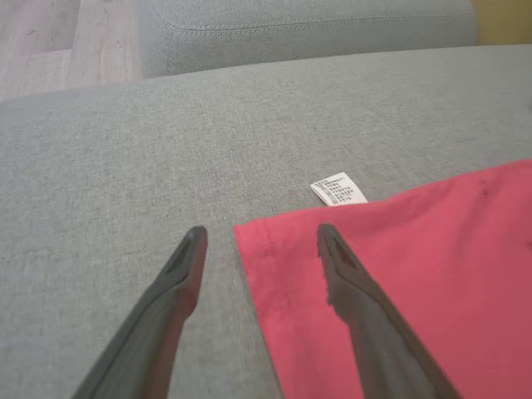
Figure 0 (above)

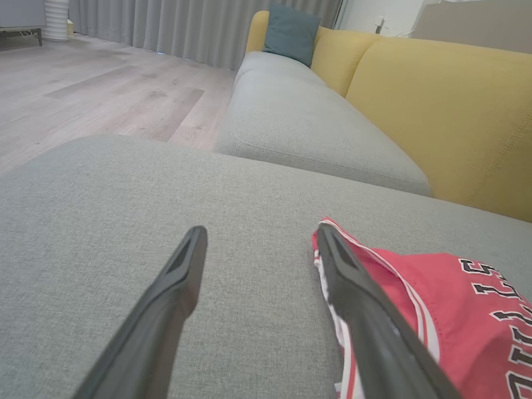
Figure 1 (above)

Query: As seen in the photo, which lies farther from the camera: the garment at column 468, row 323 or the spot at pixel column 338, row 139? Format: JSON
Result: {"estimate": "spot at pixel column 338, row 139"}
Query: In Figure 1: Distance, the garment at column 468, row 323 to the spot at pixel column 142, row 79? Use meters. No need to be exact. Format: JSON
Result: {"estimate_m": 2.49}
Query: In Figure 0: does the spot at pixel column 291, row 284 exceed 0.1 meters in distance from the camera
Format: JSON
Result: {"estimate": true}
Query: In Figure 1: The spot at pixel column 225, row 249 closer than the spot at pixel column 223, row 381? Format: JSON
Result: {"estimate": false}
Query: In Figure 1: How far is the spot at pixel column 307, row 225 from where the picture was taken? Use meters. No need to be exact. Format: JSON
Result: {"estimate_m": 0.33}
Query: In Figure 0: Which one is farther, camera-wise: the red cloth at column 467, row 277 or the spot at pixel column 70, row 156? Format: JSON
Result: {"estimate": "spot at pixel column 70, row 156"}
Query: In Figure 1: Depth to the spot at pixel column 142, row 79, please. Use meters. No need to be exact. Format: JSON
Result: {"estimate_m": 2.18}
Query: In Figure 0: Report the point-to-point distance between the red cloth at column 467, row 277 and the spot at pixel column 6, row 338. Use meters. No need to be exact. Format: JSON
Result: {"estimate_m": 0.24}
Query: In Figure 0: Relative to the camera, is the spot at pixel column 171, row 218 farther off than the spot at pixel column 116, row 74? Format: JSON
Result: {"estimate": false}
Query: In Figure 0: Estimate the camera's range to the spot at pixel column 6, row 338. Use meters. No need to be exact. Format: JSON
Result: {"estimate_m": 0.12}
